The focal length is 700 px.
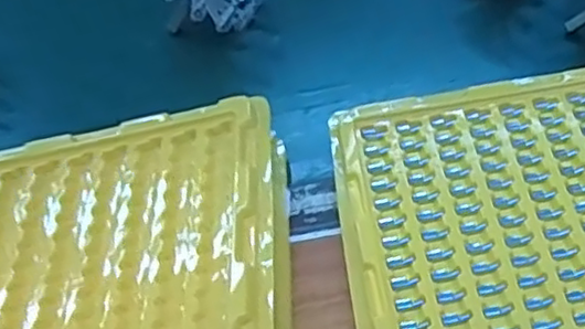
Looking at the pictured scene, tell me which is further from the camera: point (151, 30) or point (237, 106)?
point (151, 30)

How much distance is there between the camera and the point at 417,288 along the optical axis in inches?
18.16

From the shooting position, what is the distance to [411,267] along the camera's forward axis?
47.3 cm

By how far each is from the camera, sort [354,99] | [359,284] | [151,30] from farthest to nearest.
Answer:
[151,30], [354,99], [359,284]

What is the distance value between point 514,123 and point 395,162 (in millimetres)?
101

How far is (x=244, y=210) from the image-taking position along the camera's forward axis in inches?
18.64

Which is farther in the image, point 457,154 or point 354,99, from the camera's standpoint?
point 354,99

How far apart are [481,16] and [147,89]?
336 mm

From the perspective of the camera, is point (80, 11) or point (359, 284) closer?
point (359, 284)

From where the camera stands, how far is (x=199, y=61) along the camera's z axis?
2.359 ft

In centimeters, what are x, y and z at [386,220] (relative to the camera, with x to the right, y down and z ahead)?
(6.9, 4.0, 49.8)

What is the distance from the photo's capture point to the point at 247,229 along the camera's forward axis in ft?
1.53

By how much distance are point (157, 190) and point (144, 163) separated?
0.03 metres

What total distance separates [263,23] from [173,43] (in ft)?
0.30

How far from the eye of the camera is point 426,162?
1.721 ft

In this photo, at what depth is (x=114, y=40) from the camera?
2.436ft

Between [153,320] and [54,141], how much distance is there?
0.19 m

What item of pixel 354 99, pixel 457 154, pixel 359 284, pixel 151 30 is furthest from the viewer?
pixel 151 30

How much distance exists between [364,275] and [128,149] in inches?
8.05

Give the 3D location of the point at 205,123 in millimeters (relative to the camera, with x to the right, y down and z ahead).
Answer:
(-62, -29, 536)

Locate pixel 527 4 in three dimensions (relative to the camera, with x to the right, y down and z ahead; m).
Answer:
(0.227, -0.153, 0.665)

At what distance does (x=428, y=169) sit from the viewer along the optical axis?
0.52 metres

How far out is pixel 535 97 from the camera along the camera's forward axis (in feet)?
1.80
